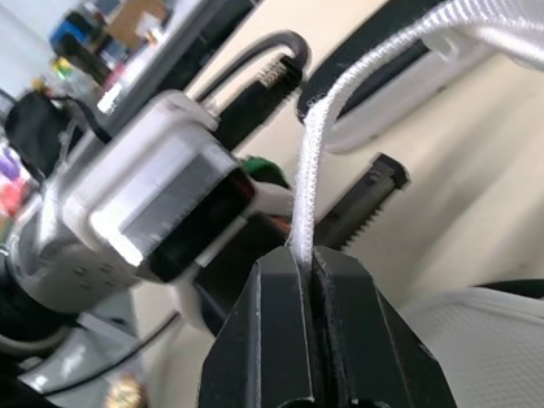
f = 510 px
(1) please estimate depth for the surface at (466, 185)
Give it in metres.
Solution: 0.220
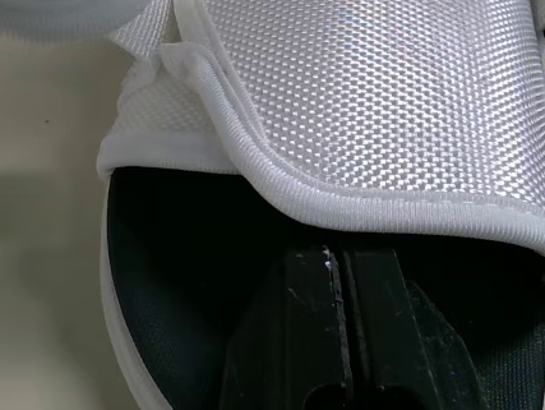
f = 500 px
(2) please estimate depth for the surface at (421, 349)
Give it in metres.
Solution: 0.062
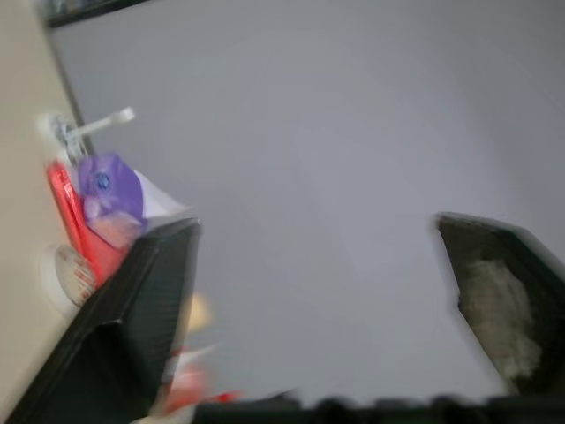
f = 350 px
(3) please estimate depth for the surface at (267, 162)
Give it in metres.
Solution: 0.820
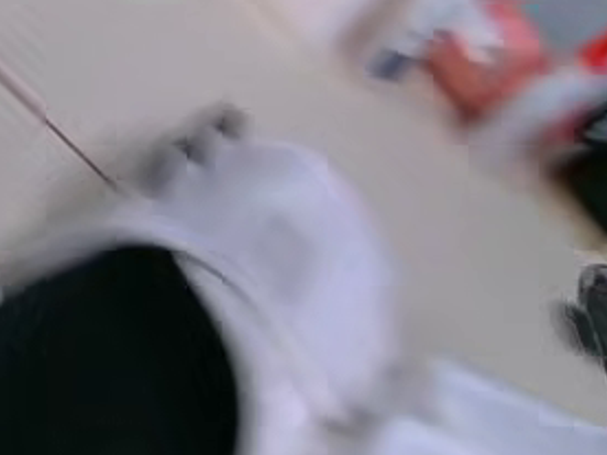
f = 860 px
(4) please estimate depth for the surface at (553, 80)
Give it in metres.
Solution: 0.520
